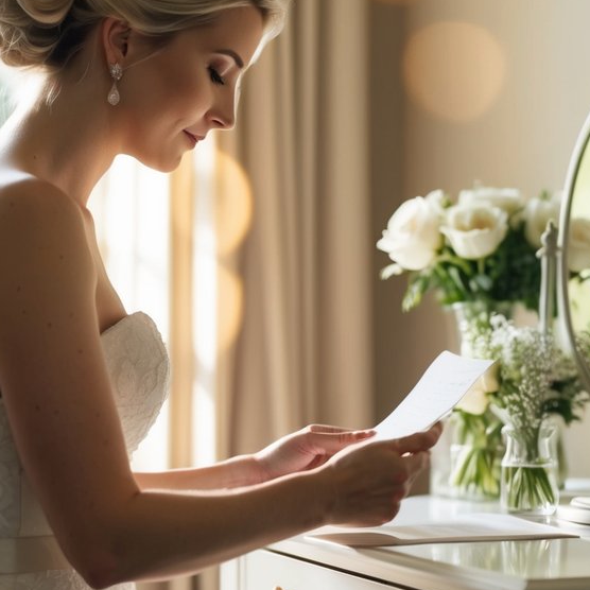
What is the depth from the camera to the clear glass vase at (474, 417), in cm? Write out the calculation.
Opposite edges: (480, 304), (464, 499)
Real span across the line of sight ≈ 33.2 cm
Span in pixels = sqrt((480 - 464)^2 + (499 - 304)^2) = 196 px
Focal length ≈ 1440 px
Distance = focal length * real span / span in pixels = 1440 * 33.2 / 196 = 243.9 cm
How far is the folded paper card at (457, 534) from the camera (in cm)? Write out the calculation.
Opposite edges: (315, 541), (559, 529)
Real span across the line of sight ≈ 32.9 cm
Span in pixels = sqrt((559 - 315)^2 + (541 - 529)^2) = 244 px
Distance = focal length * real span / span in pixels = 1440 * 32.9 / 244 = 194.2 cm
